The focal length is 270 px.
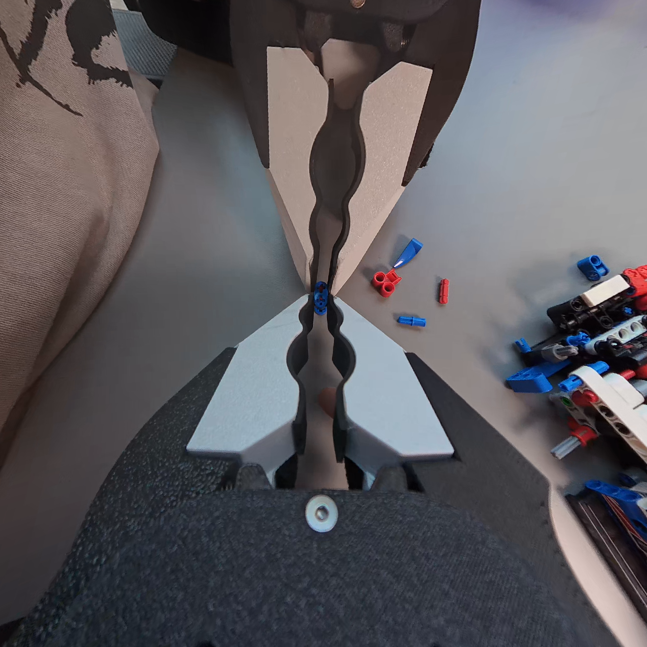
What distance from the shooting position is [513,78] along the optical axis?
0.688 feet

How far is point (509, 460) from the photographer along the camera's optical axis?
62mm

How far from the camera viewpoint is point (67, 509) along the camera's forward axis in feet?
0.460

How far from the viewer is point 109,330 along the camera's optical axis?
0.162m

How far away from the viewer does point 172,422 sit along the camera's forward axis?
0.070m

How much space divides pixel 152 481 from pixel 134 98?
23.0 cm

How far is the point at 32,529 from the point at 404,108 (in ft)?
0.866

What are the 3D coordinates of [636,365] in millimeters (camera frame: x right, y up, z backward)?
(146, -20, -127)

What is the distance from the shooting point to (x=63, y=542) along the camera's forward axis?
0.448 feet

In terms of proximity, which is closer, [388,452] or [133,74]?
[388,452]

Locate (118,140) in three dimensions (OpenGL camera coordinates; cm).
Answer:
(-12.8, 11.4, -16.9)

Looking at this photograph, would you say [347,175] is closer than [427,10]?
No

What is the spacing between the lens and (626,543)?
0.134m

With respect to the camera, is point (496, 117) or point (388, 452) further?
point (496, 117)

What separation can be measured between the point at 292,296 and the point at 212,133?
137 millimetres

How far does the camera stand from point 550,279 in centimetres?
17.2

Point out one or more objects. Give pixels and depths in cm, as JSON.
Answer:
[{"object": "red pin", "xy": [443, 290], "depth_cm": 16.6}, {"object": "blue pin", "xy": [411, 320], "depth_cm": 16.0}, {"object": "red connector", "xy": [385, 283], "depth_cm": 16.2}, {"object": "blue connector", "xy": [591, 268], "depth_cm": 16.7}, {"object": "printed booklet", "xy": [616, 514], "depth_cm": 13.3}]

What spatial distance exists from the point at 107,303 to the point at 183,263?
51 millimetres
